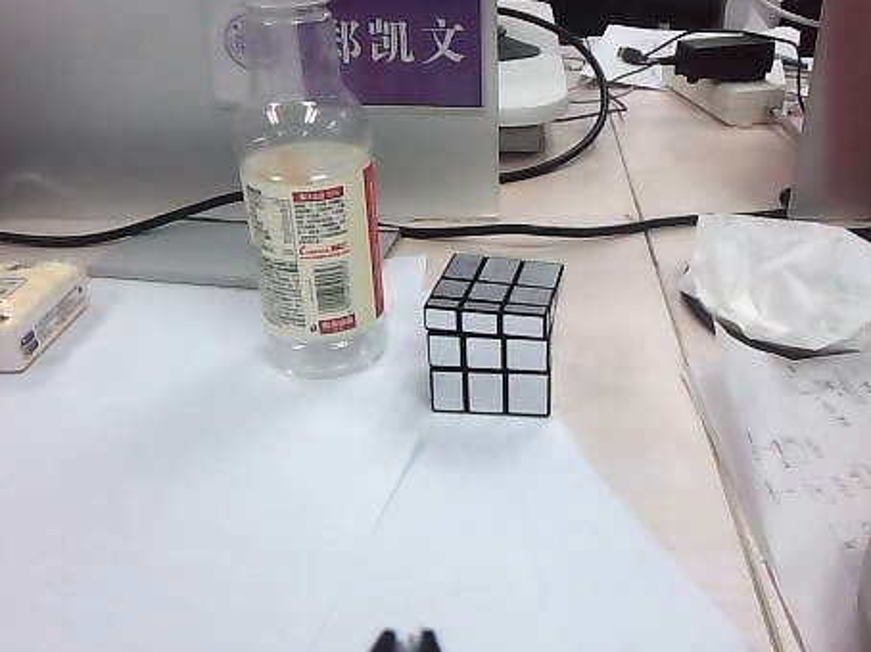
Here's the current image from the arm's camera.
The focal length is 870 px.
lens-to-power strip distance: 0.81 meters
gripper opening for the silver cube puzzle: 0.06 meters
